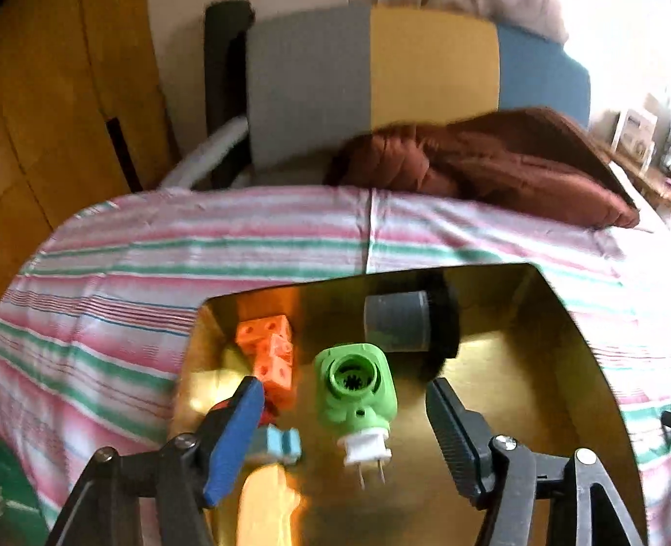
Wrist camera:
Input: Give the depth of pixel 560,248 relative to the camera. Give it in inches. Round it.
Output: 12
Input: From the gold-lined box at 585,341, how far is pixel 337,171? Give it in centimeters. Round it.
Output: 55
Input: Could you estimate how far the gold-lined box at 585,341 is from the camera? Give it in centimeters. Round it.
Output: 15
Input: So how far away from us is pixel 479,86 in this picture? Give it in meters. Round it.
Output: 0.67
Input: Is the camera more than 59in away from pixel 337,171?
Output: no
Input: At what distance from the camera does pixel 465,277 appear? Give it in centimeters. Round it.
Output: 22
